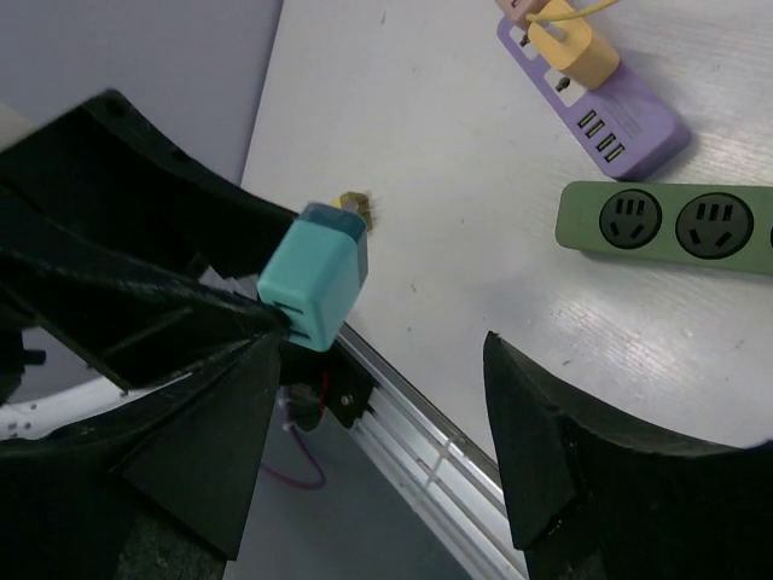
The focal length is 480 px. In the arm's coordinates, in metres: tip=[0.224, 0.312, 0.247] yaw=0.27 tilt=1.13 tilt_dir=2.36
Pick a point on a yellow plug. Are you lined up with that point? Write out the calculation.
Yellow plug: at (581, 54)
Where the gripper would land, going straight down: (651, 323)
Offset right in the image ≈ -0.010 m
Offset up in the image ≈ 0.155 m
Image right, in the arm's axes = (cos(yaw), sin(yaw)) = (cos(0.27), sin(0.27)) = (0.964, 0.267)
Image up, in the arm's axes = (-sin(yaw), cos(yaw)) = (-0.267, 0.964)
Move = offset right × image right + offset up × image up = -0.010 × (0.964, 0.267) + 0.155 × (-0.267, 0.964) = (-0.051, 0.147) m
New position = tip + move = (0.224, 0.312) + (-0.051, 0.147) = (0.173, 0.459) m
Distance to move = √((-0.051)² + 0.147²) = 0.156 m
Lined up (within 0.02 m)? 0.156 ≥ 0.02, so no
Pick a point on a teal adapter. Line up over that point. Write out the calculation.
Teal adapter: at (312, 278)
Where the gripper would land, going straight down: (651, 323)
Offset right in the image ≈ -0.030 m
Offset up in the image ≈ 0.022 m
Image right, in the arm's axes = (cos(yaw), sin(yaw)) = (cos(0.27), sin(0.27)) = (0.964, 0.267)
Image up, in the arm's axes = (-sin(yaw), cos(yaw)) = (-0.267, 0.964)
Move = offset right × image right + offset up × image up = -0.030 × (0.964, 0.267) + 0.022 × (-0.267, 0.964) = (-0.035, 0.013) m
New position = tip + move = (0.224, 0.312) + (-0.035, 0.013) = (0.189, 0.325) m
Distance to move = √((-0.035)² + 0.013²) = 0.037 m
Lined up before moving (within 0.02 m)? 0.037 ≥ 0.02, so no
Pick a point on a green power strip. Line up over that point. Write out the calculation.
Green power strip: at (715, 226)
Where the gripper would land, going straight down: (651, 323)
Offset right in the image ≈ 0.044 m
Offset up in the image ≈ 0.055 m
Image right, in the arm's axes = (cos(yaw), sin(yaw)) = (cos(0.27), sin(0.27)) = (0.964, 0.267)
Image up, in the arm's axes = (-sin(yaw), cos(yaw)) = (-0.267, 0.964)
Move = offset right × image right + offset up × image up = 0.044 × (0.964, 0.267) + 0.055 × (-0.267, 0.964) = (0.028, 0.065) m
New position = tip + move = (0.224, 0.312) + (0.028, 0.065) = (0.252, 0.377) m
Distance to move = √(0.028² + 0.065²) = 0.071 m
Lined up before moving (within 0.02 m)? 0.071 ≥ 0.02, so no
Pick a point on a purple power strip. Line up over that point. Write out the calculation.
Purple power strip: at (637, 133)
Where the gripper would land, going straight down: (651, 323)
Offset right in the image ≈ 0.005 m, after correcting for the viewing angle (in raw pixels, the point is left of the landing spot)
Offset up in the image ≈ 0.116 m
Image right, in the arm's axes = (cos(yaw), sin(yaw)) = (cos(0.27), sin(0.27)) = (0.964, 0.267)
Image up, in the arm's axes = (-sin(yaw), cos(yaw)) = (-0.267, 0.964)
Move = offset right × image right + offset up × image up = 0.005 × (0.964, 0.267) + 0.116 × (-0.267, 0.964) = (-0.026, 0.113) m
New position = tip + move = (0.224, 0.312) + (-0.026, 0.113) = (0.198, 0.425) m
Distance to move = √((-0.026)² + 0.113²) = 0.116 m
Lined up before moving (within 0.02 m)? 0.116 ≥ 0.02, so no
